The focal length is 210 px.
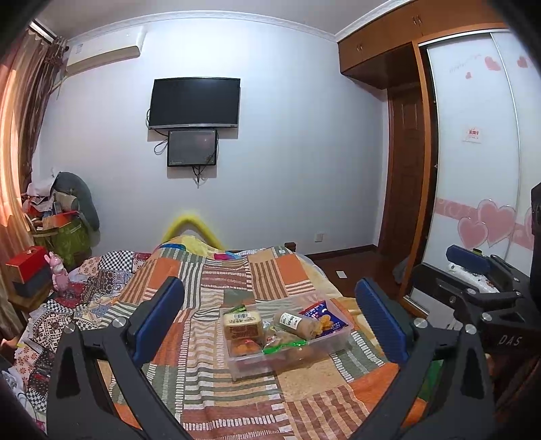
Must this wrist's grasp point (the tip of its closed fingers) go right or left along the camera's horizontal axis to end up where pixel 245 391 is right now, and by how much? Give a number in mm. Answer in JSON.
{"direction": "left", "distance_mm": 47}

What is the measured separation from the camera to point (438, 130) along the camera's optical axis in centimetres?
93.0

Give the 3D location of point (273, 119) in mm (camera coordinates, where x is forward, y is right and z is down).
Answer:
(1646, 15, -851)

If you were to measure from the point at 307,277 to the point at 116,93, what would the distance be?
1.963 metres

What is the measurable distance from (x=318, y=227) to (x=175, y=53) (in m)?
2.138

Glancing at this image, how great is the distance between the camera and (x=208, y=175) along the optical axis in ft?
5.234

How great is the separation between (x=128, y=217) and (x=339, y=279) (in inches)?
75.28

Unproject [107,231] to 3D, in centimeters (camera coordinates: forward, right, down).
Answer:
(138.9, -142.5, 10.2)

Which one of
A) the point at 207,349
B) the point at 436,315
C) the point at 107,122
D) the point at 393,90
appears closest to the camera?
the point at 207,349

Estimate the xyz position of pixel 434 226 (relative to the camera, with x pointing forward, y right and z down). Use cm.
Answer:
(104.2, 105.7, 5.0)

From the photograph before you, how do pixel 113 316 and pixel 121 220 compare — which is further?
pixel 121 220

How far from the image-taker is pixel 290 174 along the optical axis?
1.823 metres

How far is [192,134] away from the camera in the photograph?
140.3 cm

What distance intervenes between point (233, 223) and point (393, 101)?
2.223 metres

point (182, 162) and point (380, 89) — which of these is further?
point (380, 89)

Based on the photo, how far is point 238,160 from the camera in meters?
1.644

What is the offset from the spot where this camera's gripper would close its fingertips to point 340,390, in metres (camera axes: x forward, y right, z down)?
(0.128, 0.123, 0.268)

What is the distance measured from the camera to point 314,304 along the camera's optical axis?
0.432m

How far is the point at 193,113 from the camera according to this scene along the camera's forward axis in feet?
4.474

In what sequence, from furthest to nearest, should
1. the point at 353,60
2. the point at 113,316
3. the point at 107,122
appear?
the point at 353,60 > the point at 107,122 > the point at 113,316

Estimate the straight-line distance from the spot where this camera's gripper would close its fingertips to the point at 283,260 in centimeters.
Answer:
77.4

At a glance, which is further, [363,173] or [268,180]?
[363,173]

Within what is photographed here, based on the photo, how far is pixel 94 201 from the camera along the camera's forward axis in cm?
129.4

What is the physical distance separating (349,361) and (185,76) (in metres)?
1.961

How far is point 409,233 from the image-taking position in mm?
1801

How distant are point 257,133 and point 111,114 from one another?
4.268ft

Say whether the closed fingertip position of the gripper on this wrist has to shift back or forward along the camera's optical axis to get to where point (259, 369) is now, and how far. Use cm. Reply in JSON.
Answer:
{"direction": "forward", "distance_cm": 18.3}
